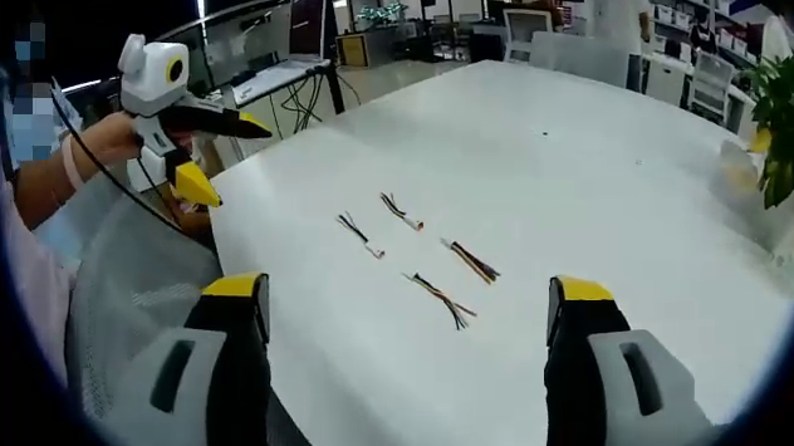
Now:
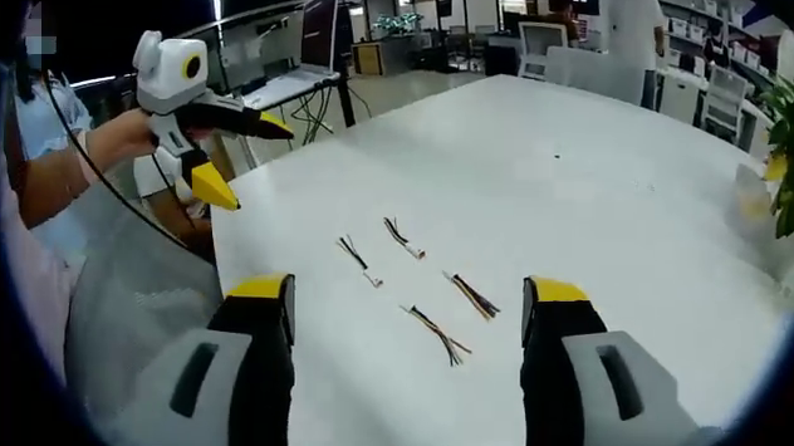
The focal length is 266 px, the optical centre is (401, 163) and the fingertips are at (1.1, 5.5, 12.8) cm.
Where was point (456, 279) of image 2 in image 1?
[455, 246]
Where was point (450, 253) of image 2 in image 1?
[447, 223]
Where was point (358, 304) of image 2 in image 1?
[361, 275]
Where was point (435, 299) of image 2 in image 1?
[436, 266]
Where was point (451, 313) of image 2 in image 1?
[452, 278]
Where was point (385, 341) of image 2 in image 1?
[390, 309]
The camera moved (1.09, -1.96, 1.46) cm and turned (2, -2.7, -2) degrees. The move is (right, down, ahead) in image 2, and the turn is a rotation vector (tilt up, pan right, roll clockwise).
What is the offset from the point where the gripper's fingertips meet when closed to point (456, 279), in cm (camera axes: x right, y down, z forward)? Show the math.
Match in image 1: (455, 246)
Lens distortion: too large to triangulate
Estimated depth ≈ 26.9 cm
Right of the camera ≈ 6.0 cm
Down from the camera ≈ 12.8 cm
Offset = (right, down, depth) − fingertips = (6.0, 12.8, 26.9) − (1.1, 5.5, 12.8) = (4.9, 7.3, 14.1) cm
Between the fingers? no
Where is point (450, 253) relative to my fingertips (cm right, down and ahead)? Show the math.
Match in image 1: (447, 223)
Lens distortion: too large to triangulate
Estimated depth ≈ 30.5 cm
Right of the camera ≈ 5.8 cm
Down from the camera ≈ 10.8 cm
Offset = (right, down, depth) − fingertips = (5.8, 10.8, 30.5) − (1.1, 5.5, 12.8) = (4.7, 5.3, 17.7) cm
Between the fingers? no
